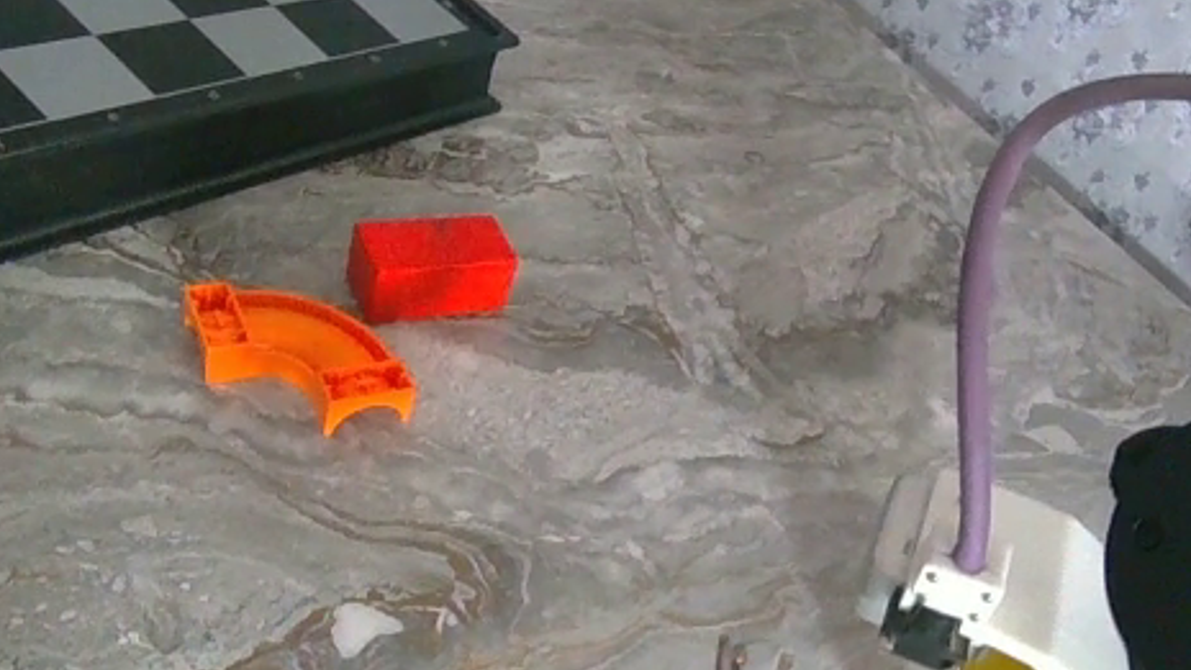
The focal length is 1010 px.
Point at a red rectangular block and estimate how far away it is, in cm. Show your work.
Pixel: (417, 268)
Opposite edges: (347, 273), (516, 260)
Size in pixels = sqrt((516 - 347)^2 + (273 - 260)^2) = 169 px
Actual size: about 6.7 cm
Depth = focal length * actual size / size in pixels = 1010 * 6.7 / 169 = 40.0 cm
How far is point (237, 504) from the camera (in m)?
0.334
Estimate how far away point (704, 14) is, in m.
0.685
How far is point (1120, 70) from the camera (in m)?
0.741
